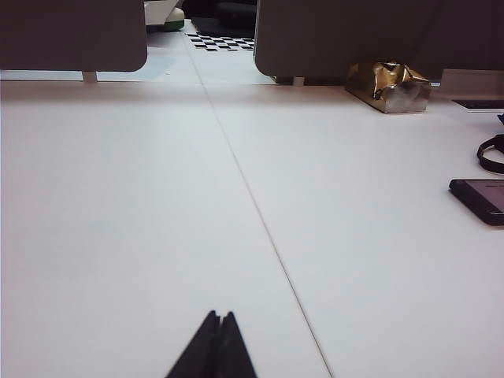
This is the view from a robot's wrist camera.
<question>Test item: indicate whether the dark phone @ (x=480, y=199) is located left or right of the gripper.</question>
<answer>right</answer>
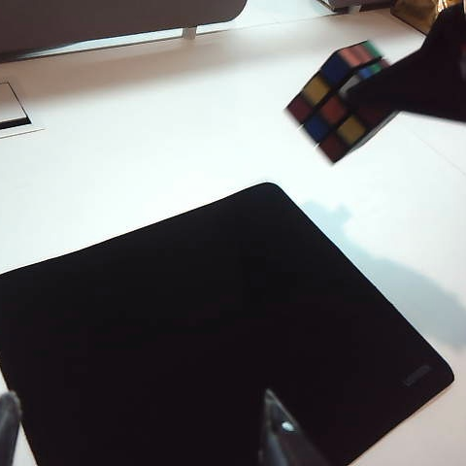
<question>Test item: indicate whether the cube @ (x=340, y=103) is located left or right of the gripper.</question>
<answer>right</answer>
